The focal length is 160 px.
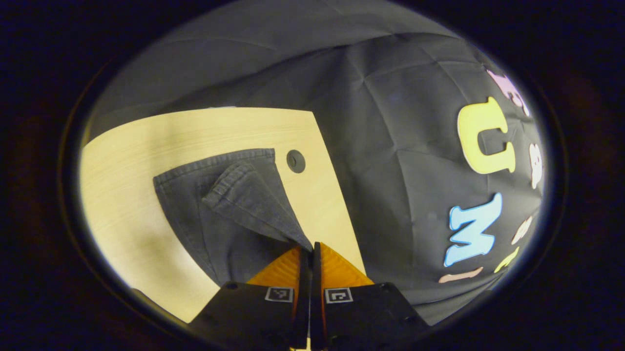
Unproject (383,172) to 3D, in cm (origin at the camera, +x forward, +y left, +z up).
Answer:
(65.3, -32.1, 3.1)

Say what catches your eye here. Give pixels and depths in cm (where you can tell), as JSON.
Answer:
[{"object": "wooden table", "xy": [146, 131]}, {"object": "dark jeans", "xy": [205, 219], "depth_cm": 18.7}]

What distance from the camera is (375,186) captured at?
68.2cm

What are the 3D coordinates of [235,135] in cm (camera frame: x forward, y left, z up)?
(27.7, 15.4, 9.9)

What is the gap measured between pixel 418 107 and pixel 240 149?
712 mm

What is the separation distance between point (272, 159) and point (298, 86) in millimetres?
823

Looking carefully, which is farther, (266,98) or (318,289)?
(266,98)

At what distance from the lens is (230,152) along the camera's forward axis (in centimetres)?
25.6

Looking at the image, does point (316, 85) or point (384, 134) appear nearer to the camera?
point (384, 134)

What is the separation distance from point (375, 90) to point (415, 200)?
0.61 metres

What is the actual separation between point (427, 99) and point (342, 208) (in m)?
0.67

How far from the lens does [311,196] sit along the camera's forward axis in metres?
0.44

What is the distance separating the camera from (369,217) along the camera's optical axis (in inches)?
28.19

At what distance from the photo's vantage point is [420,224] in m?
0.56

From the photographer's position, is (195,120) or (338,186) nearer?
(195,120)

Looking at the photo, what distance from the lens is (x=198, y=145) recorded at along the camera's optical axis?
8.47 inches

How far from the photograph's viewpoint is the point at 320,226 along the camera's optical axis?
432mm

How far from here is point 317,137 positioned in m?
0.55
